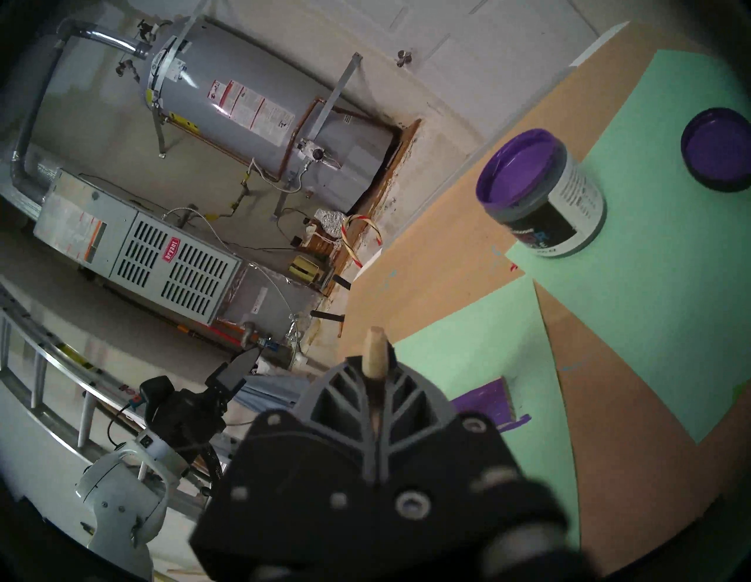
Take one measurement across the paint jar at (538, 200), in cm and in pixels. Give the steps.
True size ≈ 6.2 cm
Edge pixels: (508, 228), (577, 166)
Apparent size = √((577 - 508)² + (228 - 166)²) = 93 px
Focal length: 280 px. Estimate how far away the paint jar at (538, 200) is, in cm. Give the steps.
Depth = focal length × true size / apparent size = 280 × 6.2 / 93 = 18.7 cm
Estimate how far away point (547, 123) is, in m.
0.300
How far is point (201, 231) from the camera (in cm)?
132.0
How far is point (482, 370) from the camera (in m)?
0.234
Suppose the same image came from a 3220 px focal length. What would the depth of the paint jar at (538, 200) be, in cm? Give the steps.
Depth = focal length × true size / apparent size = 3220 × 6.2 / 93 = 214.7 cm
